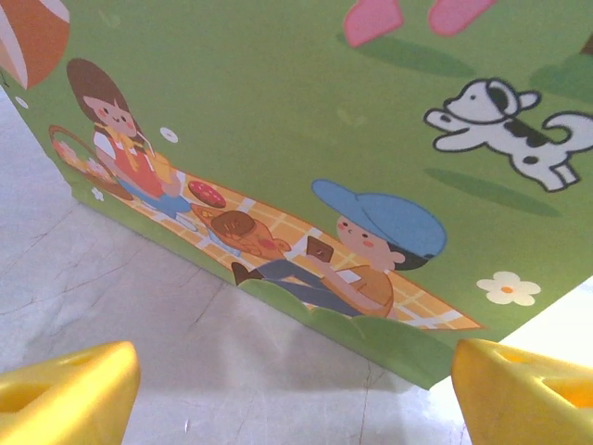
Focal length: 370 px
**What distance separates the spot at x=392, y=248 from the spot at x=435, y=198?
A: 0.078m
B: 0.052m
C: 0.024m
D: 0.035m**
C

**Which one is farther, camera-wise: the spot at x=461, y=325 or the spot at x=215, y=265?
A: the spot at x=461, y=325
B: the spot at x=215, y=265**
B

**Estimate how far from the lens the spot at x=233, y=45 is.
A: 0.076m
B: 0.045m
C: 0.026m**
A

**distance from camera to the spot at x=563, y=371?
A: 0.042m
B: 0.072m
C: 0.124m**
B

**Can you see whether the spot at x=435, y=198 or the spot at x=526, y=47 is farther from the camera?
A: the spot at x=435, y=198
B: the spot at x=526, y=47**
A

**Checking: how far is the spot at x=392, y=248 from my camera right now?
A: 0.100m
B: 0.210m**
A

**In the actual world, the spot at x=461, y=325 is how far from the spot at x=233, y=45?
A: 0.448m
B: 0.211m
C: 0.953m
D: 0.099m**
D

